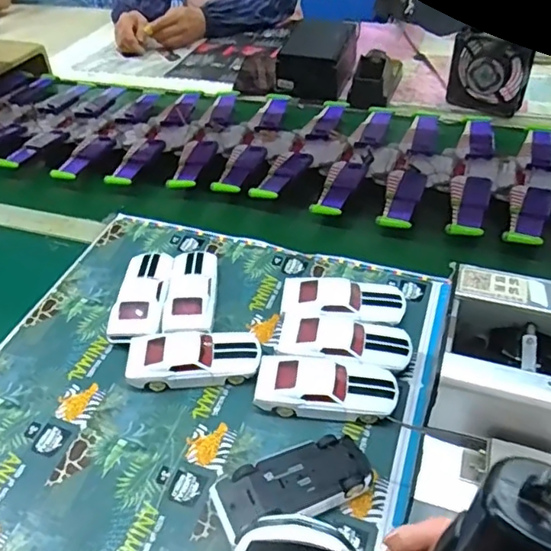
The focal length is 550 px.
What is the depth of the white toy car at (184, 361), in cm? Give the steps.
Edge pixels: (126, 365), (261, 353)
Real span ~ 13.6 cm
Span in pixels = sqrt((261 - 126)**2 + (365 - 353)**2) = 136 px
Distance = focal length * real span / span in pixels = 550 * 13.6 / 136 = 55.0 cm
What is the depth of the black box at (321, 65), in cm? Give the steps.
Edge pixels: (276, 59), (356, 59)
Real span ~ 14.2 cm
Span in pixels = 356 - 276 = 80 px
Distance = focal length * real span / span in pixels = 550 * 14.2 / 80 = 97.6 cm
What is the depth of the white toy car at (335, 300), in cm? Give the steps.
Edge pixels: (282, 292), (406, 306)
Real span ~ 13.4 cm
Span in pixels = sqrt((406 - 282)**2 + (306 - 292)**2) = 125 px
Distance = focal length * real span / span in pixels = 550 * 13.4 / 125 = 59.0 cm
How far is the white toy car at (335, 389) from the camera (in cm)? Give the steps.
Edge pixels: (256, 383), (399, 394)
Real span ~ 13.4 cm
Span in pixels = sqrt((399 - 256)**2 + (394 - 383)**2) = 143 px
Distance = focal length * real span / span in pixels = 550 * 13.4 / 143 = 51.5 cm
